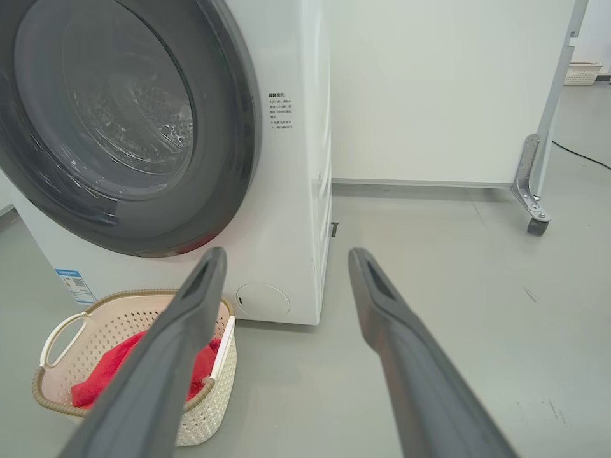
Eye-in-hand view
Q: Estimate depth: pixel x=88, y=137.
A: About 49.2 centimetres.
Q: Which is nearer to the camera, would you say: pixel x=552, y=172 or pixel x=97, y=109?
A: Pixel x=97, y=109.
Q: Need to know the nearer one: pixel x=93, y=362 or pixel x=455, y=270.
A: Pixel x=93, y=362.
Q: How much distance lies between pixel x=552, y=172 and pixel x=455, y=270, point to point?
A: About 74.8 centimetres.
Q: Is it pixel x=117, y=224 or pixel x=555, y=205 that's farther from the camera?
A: Pixel x=555, y=205.
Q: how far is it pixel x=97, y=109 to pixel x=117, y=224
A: About 18.5 centimetres.
